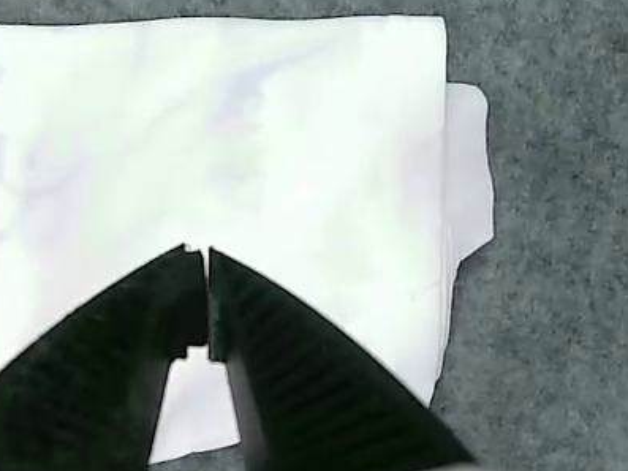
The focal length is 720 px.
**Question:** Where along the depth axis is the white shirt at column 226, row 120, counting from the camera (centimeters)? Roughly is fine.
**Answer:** 23 cm

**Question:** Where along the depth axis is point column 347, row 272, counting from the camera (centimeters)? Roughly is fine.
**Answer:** 24 cm

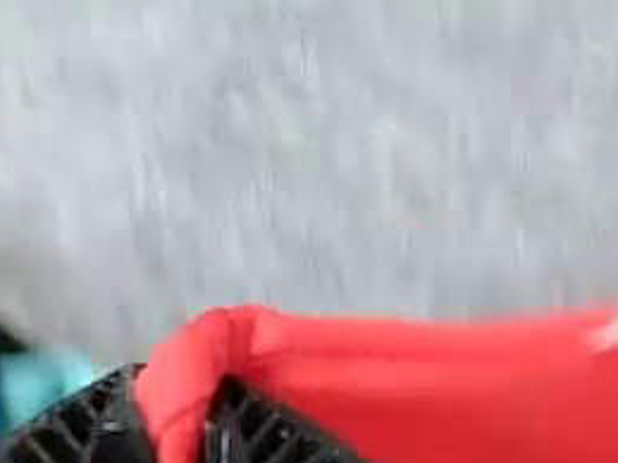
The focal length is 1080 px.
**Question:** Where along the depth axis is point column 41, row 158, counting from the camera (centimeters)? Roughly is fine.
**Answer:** 27 cm

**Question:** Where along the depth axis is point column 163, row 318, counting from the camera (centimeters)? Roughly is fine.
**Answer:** 25 cm

